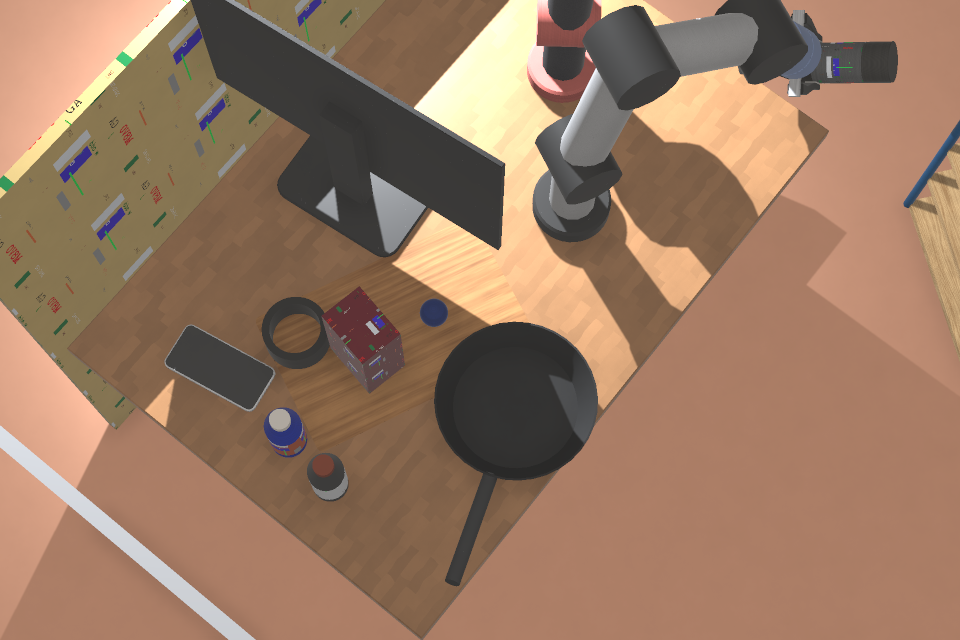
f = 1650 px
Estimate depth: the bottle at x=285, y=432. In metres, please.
2.33

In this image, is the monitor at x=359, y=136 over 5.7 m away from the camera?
No.

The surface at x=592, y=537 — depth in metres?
3.14

